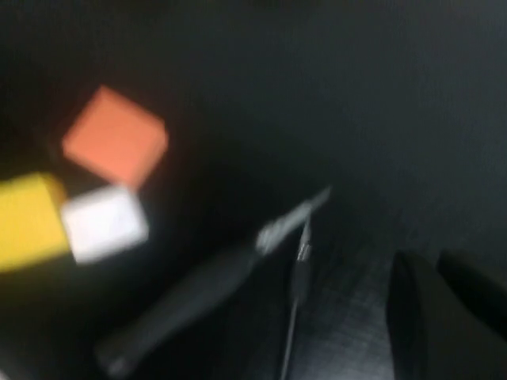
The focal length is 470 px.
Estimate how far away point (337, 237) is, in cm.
25.8
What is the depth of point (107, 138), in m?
0.225
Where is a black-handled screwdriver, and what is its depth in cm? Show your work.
Position in the image: (198, 292)
Edge pixels: (205, 264), (230, 296)
Size in pixels = sqrt((230 - 205)^2 + (296 - 264)^2) = 41 px
Physical size ≈ 2.1 cm
Depth = focal length * physical size / size in pixels = 470 * 2.1 / 41 = 24.1 cm
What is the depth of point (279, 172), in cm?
25.7
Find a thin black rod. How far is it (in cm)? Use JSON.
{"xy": [296, 278], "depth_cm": 25.3}
